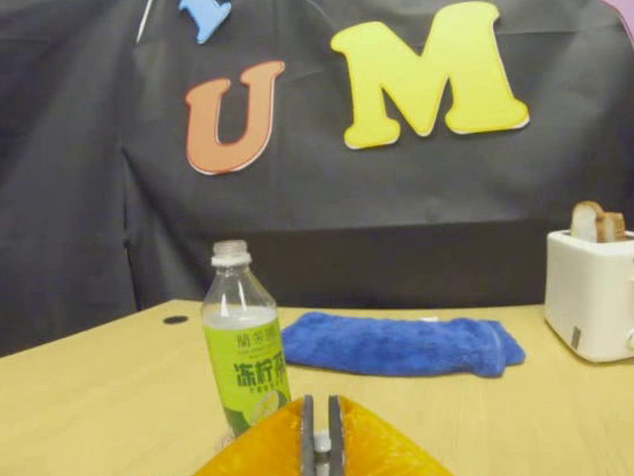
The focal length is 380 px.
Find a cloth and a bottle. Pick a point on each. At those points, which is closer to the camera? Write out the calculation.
Cloth: pixel (340, 343), depth ≈ 55.2 cm
Bottle: pixel (238, 309), depth ≈ 26.0 cm
Compare the depths: 26.0 < 55.2
Closer to the camera: bottle
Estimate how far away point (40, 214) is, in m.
0.879
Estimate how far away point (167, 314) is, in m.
0.882
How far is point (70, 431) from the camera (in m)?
0.322
